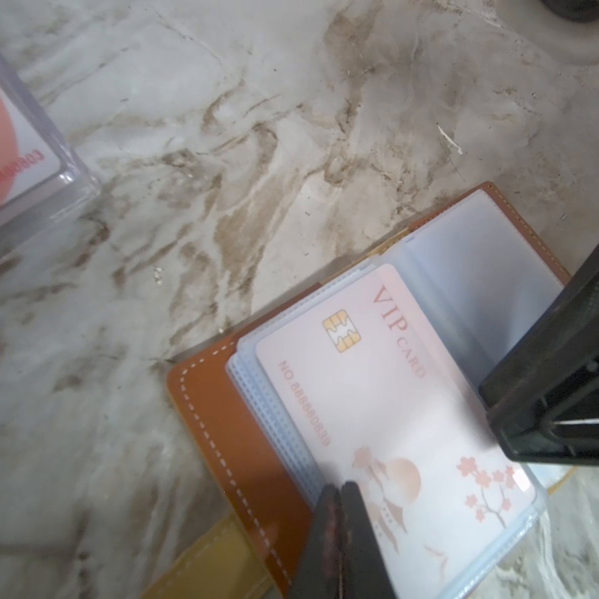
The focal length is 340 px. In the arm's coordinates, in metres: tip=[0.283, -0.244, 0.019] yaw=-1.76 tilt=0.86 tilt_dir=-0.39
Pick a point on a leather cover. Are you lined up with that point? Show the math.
Leather cover: at (273, 512)
Where the gripper would land if it went straight down: (328, 505)
Error right in the picture ≈ -0.017 m
Error up in the picture ≈ -0.001 m
Picture right, in the arm's axes = (cos(yaw), sin(yaw)) = (cos(-1.76), sin(-1.76)) = (-0.188, -0.982)
Picture up, in the arm's axes = (-sin(yaw), cos(yaw)) = (0.982, -0.188)
Move = error right × picture right + error up × picture up = -0.017 × (-0.188, -0.982) + (-0.001) × (0.982, -0.188) = (0.002, 0.017) m
Target = tip + move = (0.283, -0.244) + (0.002, 0.017) = (0.285, -0.227) m
Length of the move = √(0.002² + 0.017²) = 0.017 m
Lined up (within 0.02 m)? 0.017 < 0.02, so yes
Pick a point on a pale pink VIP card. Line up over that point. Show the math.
Pale pink VIP card: at (377, 396)
Where the gripper would land if it went straight down: (328, 505)
Error right in the picture ≈ 0.013 m
Error up in the picture ≈ 0.029 m
Picture right, in the arm's axes = (cos(yaw), sin(yaw)) = (cos(-1.76), sin(-1.76)) = (-0.188, -0.982)
Picture up, in the arm's axes = (-sin(yaw), cos(yaw)) = (0.982, -0.188)
Move = error right × picture right + error up × picture up = 0.013 × (-0.188, -0.982) + 0.029 × (0.982, -0.188) = (0.026, -0.018) m
Target = tip + move = (0.283, -0.244) + (0.026, -0.018) = (0.309, -0.262) m
Length of the move = √(0.026² + (-0.018)²) = 0.032 m
Lined up before moving (within 0.02 m)? 0.032 ≥ 0.02, so no
